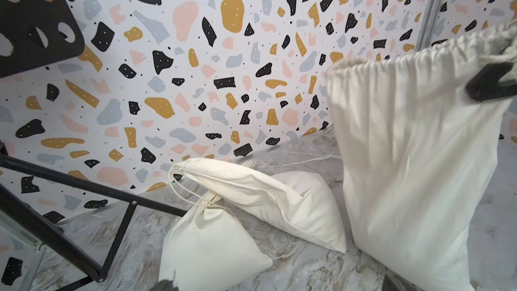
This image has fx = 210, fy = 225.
Which way, and how far, should the hand shift sideways to be centered on the pale drawstring seen at <513, 54>? 14.8 centimeters right
How much more forward travel do the fingers need to be level with the pale drawstring seen at <513, 54>? Approximately 8.8 centimeters
In the hand cam, gripper up or down to aim squarely at the pale drawstring seen at <513, 54>? Up
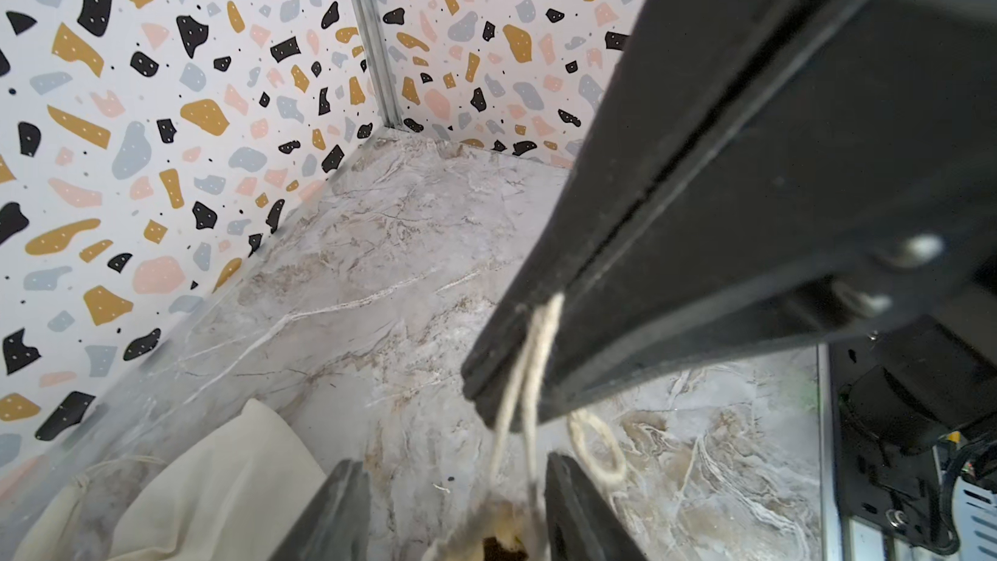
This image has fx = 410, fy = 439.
Which way, and how far, should the hand shift sideways to be centered on the cream cloth soil bag seen at <204, 526>? 19.5 centimeters left
How much more forward travel do the fingers need to be level with the cream cloth soil bag seen at <204, 526>? Approximately 12.6 centimeters
In the hand cam, gripper up or down to aim squarely at the cream cloth soil bag seen at <204, 526>? Down
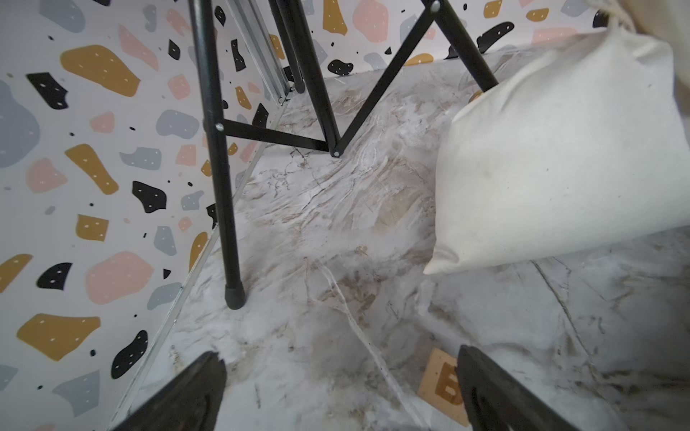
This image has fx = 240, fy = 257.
Which way, and how far, should the hand shift sideways to be centered on the cream cloth soil bag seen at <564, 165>? 11.8 centimeters right
How much more forward travel do the fingers need to be level with the cream cloth soil bag? Approximately 6.5 centimeters
In the hand cam, gripper up or down to aim squarely at the cream cloth soil bag? Up
